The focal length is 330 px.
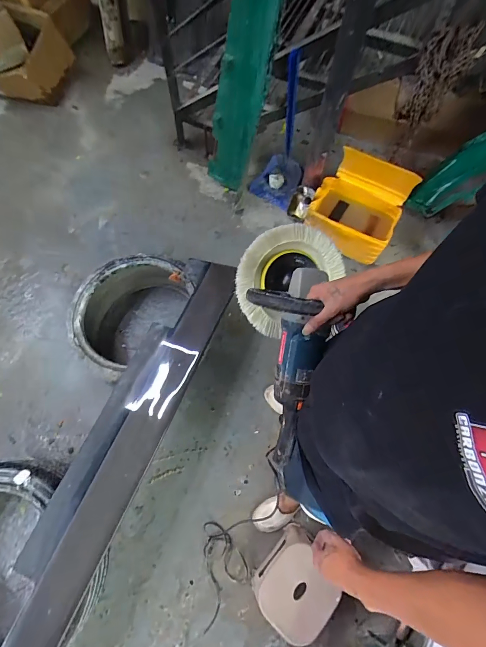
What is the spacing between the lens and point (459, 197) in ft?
5.257

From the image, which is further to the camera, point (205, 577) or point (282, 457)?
point (205, 577)

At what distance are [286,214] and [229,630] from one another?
5.936ft

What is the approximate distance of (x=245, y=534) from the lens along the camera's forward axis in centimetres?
129.4

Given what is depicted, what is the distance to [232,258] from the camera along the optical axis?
1.779 meters

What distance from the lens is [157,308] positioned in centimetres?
164.0

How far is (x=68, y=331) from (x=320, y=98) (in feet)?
4.546

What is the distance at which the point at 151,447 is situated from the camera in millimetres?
1344

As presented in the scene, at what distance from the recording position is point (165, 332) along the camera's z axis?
134.3 cm

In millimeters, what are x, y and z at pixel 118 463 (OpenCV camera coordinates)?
(-478, 535, 1271)

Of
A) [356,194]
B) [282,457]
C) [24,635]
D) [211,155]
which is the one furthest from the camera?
[211,155]

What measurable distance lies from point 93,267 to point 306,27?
1.579 meters

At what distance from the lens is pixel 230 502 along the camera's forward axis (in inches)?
52.46

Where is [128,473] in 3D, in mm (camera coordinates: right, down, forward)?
(-440, 575, 1274)

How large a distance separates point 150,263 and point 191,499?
3.302 feet

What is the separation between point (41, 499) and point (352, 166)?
5.772 feet

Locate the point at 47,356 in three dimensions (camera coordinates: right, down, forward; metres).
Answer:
(-0.928, 0.159, 1.578)

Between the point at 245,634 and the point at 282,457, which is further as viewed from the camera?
the point at 245,634

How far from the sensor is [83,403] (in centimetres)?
152.8

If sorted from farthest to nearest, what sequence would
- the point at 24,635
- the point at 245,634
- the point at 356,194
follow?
the point at 356,194, the point at 245,634, the point at 24,635

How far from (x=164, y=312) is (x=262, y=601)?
1201 mm

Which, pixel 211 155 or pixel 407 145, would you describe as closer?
pixel 407 145

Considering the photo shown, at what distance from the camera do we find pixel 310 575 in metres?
1.114
